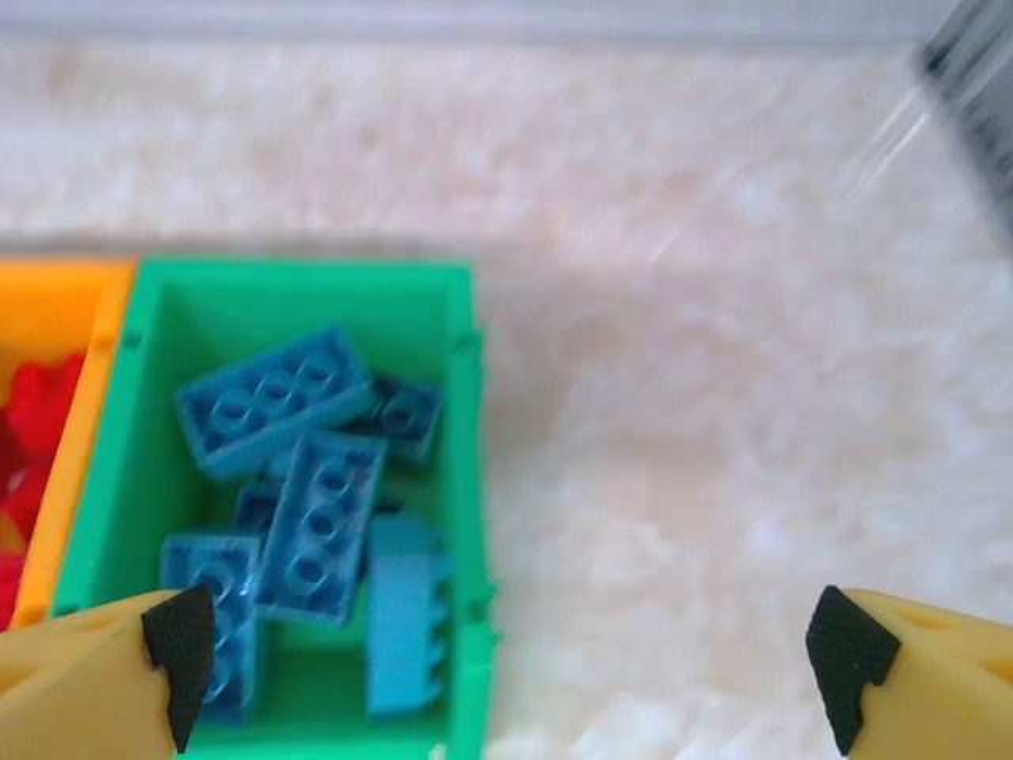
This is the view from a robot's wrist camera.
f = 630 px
1. Could you tell me the width of the blue brick located at <247, 410>? Measure in mm. Tell me briefly.
Just about 35 millimeters.
2. How long does the blue brick located at <247, 410> measure from end to end? Measure in mm. Tell me briefly.
Looks like 66 millimeters.
3. Measure how far the blue brick located at <247, 410> and the orange-yellow bin located at <60, 307> are from each other. Measure in mm. Answer in a sentence.
My estimate is 82 millimeters.
